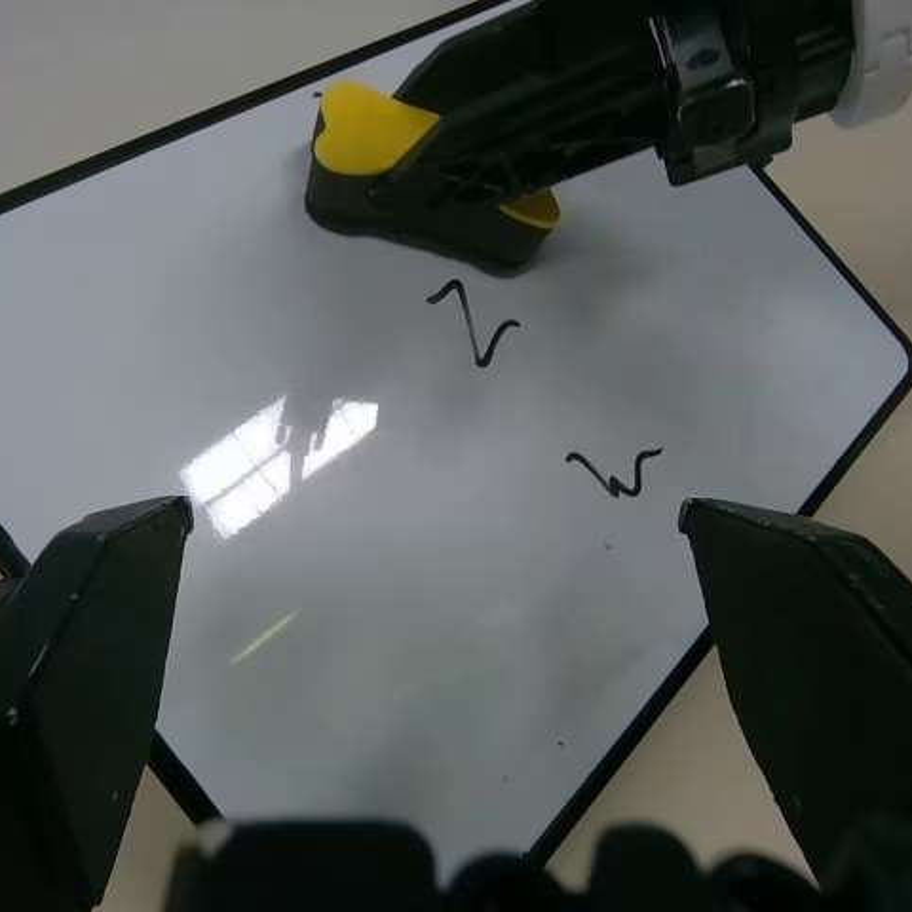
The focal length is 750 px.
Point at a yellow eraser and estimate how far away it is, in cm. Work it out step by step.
Location: (382, 151)
Opposite edges: (352, 176), (385, 95)
Apparent span = sqrt((385 - 352)^2 + (176 - 95)^2) = 87 px
Actual span: about 2.3 cm
Depth = focal length * actual span / apparent span = 750 * 2.3 / 87 = 19.8 cm
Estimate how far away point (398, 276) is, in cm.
19.9
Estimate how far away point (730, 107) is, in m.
0.156
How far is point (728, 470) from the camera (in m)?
0.217
